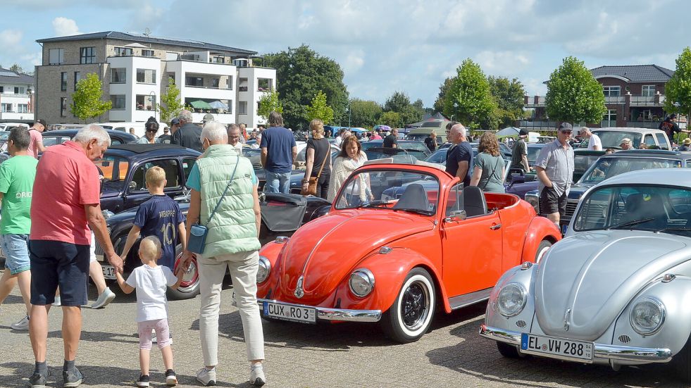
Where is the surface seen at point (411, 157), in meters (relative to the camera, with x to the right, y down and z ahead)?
(1.81, -1.01, 21.36)

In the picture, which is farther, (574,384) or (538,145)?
(538,145)

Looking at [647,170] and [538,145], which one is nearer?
[647,170]

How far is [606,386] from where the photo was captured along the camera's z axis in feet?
19.3

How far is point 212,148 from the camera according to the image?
19.7 ft

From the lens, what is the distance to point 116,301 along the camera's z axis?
30.3 feet

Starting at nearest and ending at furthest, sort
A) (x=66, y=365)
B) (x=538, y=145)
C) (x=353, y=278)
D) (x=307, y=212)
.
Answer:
(x=66, y=365) → (x=353, y=278) → (x=307, y=212) → (x=538, y=145)

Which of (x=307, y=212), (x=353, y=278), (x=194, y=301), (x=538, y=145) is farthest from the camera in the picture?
(x=538, y=145)

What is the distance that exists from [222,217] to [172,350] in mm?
1740

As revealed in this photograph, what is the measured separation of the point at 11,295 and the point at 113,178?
2177mm

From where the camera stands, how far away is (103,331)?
302 inches

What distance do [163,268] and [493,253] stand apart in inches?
148

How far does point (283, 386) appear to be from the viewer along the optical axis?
584 centimetres

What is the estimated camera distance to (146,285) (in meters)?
6.05

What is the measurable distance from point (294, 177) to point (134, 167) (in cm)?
620

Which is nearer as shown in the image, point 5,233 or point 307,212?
point 5,233

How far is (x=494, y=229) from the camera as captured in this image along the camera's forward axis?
845 centimetres

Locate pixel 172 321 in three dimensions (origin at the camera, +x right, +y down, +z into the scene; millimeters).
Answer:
(-1792, 1324, 8046)

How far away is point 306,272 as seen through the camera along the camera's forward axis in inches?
282

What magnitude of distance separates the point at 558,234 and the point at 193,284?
447 cm

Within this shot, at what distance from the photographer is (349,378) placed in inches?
240

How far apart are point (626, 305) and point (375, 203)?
329cm

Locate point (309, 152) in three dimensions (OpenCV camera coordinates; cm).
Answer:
(-60, -70, 1298)
